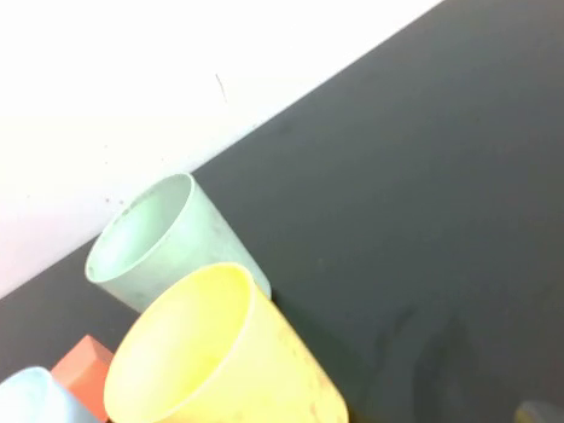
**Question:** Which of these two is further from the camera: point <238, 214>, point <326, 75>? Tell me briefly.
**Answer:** Farther: point <326, 75>

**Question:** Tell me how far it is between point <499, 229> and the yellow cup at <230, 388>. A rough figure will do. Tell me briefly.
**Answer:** Around 16 centimeters.

